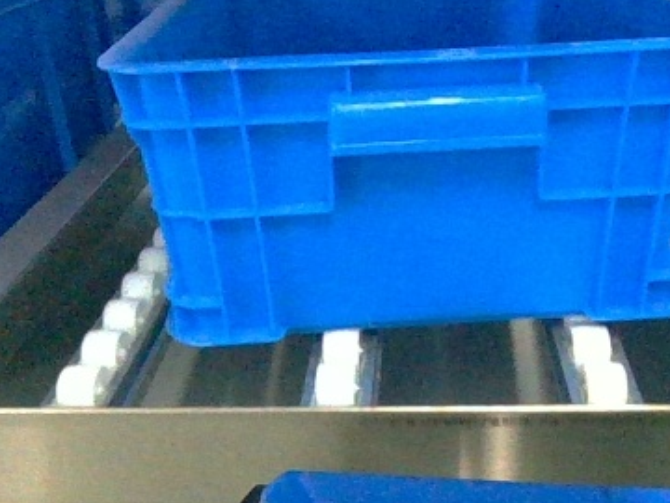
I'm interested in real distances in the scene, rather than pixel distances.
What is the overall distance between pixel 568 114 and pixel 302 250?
153mm

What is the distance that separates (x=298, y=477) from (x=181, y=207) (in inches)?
13.33

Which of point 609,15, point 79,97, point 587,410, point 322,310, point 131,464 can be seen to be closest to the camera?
point 587,410

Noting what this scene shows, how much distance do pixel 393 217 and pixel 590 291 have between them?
0.409 feet

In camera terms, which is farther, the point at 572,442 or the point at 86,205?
the point at 86,205

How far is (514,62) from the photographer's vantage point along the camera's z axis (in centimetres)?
35.3

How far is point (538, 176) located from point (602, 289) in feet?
0.27

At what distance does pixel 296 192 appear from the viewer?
39.1 cm

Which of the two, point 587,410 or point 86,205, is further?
point 86,205

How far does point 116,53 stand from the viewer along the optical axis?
15.35 inches

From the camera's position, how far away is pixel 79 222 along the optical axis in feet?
1.96

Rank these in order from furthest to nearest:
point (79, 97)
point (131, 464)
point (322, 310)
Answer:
point (79, 97) > point (322, 310) > point (131, 464)

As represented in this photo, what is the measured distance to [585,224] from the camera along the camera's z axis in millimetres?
397

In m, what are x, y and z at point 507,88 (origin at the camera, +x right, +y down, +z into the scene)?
(0.081, -0.076, 0.355)

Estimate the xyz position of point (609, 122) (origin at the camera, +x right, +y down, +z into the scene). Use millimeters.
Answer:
(136, -64, 368)

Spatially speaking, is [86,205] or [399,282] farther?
[86,205]

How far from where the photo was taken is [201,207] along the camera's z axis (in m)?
0.39

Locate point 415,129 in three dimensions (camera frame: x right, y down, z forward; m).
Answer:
(0.038, -0.057, 0.357)

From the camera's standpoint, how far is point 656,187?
384 mm

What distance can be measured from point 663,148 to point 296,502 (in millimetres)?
359

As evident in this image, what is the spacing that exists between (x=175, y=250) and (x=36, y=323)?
0.494ft

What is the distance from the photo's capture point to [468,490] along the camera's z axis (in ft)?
0.23

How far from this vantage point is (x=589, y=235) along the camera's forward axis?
400 millimetres
